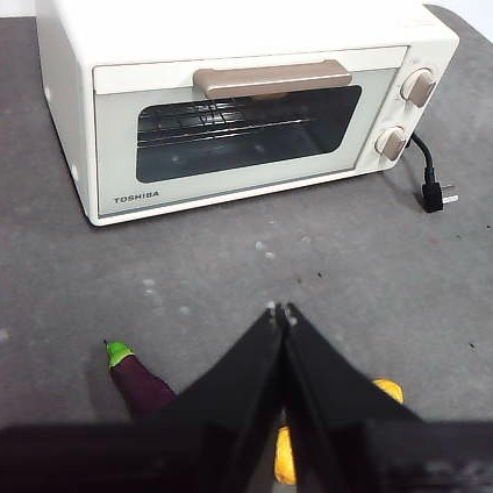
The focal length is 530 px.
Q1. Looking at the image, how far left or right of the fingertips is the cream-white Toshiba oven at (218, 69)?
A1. 5.1 cm left

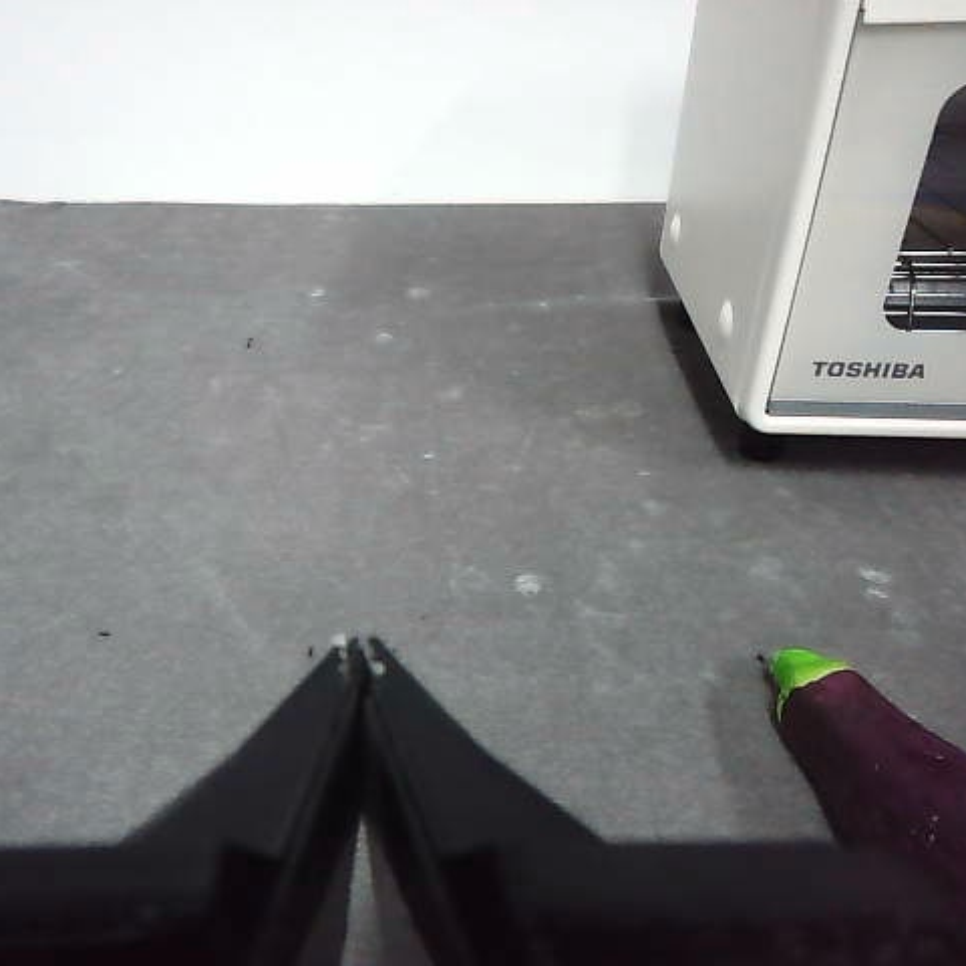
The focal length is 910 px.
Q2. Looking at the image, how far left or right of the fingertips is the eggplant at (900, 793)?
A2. 13.1 cm right

